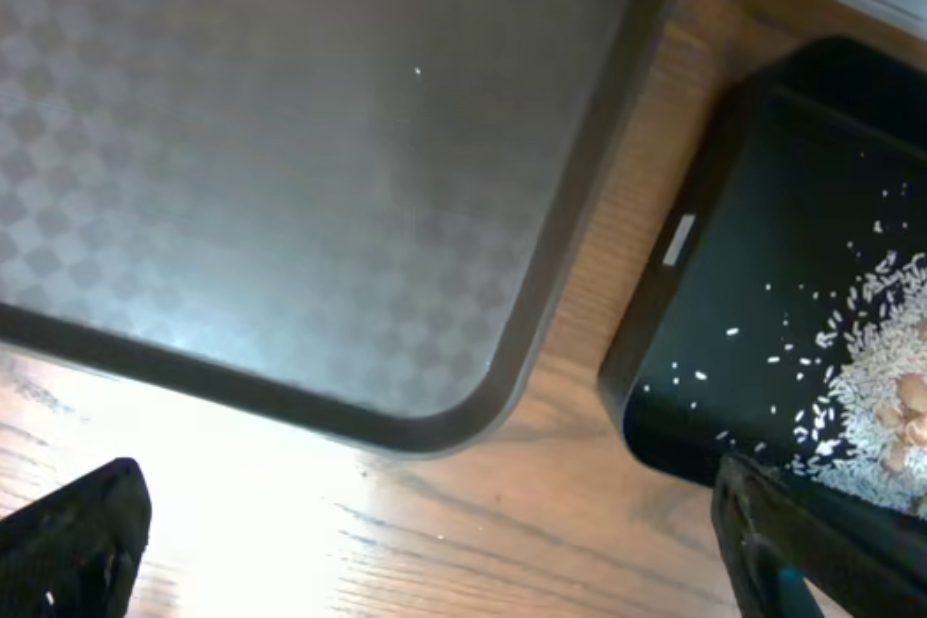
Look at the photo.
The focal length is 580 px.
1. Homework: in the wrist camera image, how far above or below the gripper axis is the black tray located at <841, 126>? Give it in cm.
up 3.4
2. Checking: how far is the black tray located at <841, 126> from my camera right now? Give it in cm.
26.2
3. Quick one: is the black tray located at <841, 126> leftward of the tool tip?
No
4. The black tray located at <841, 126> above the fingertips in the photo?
Yes
